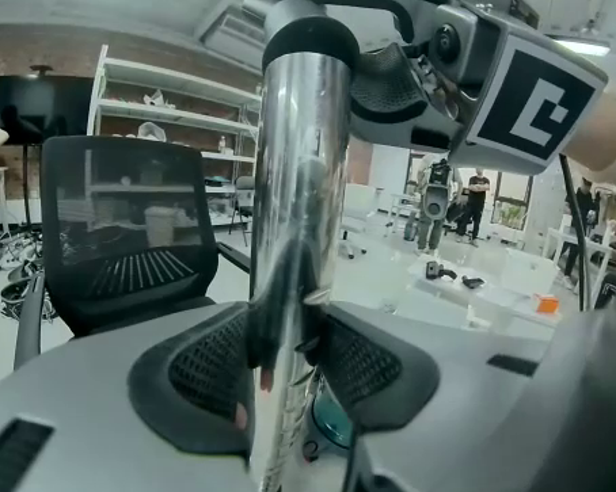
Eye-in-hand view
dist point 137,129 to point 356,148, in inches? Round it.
218 in
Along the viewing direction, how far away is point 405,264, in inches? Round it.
106 in
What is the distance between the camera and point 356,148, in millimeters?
5701 mm
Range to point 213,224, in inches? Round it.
104 in
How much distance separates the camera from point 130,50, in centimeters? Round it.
130 cm
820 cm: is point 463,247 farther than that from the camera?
Nope
